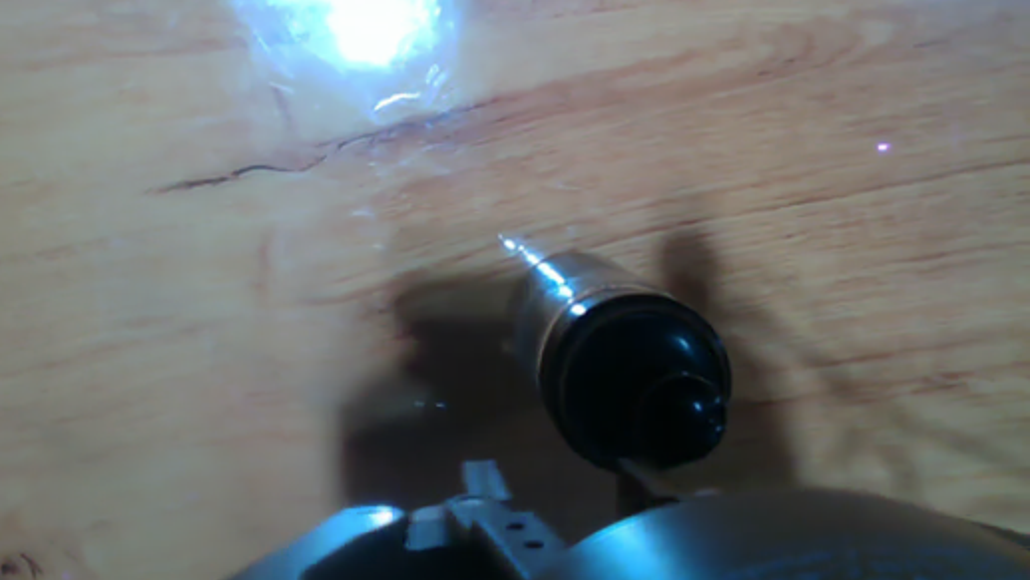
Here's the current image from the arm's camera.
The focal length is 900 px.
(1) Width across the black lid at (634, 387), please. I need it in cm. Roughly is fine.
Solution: Approx. 6 centimetres
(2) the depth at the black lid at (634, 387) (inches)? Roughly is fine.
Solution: Approx. 11 inches
